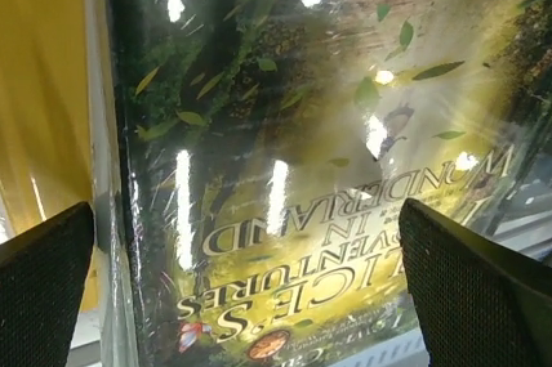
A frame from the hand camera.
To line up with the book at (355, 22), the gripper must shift right.
